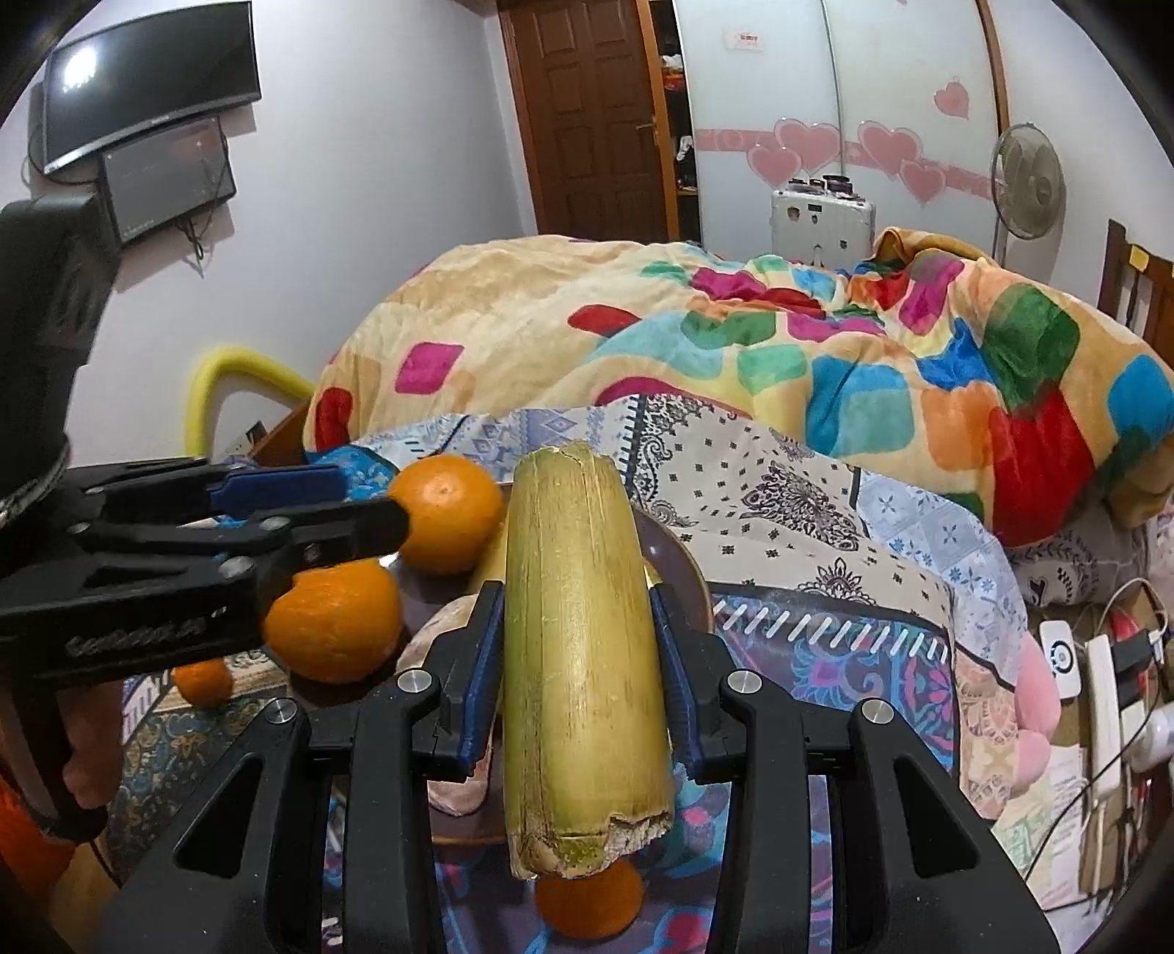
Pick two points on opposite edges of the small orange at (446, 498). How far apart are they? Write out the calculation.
Actual size ≈ 6.0 cm
Endpoints: (438, 455), (460, 572)
Apparent size = √((460 − 438)² + (572 − 455)²) = 119 px
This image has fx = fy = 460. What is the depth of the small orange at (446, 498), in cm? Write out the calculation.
Distance from the camera = focal length × actual size ÷ apparent size = 460 × 6.0 ÷ 119 = 23.2 cm
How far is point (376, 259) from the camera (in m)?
1.47
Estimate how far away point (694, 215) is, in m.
1.65
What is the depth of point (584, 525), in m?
0.11
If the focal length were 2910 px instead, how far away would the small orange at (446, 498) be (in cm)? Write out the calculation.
Distance from the camera = focal length × actual size ÷ apparent size = 2910 × 6.0 ÷ 119 = 146.7 cm
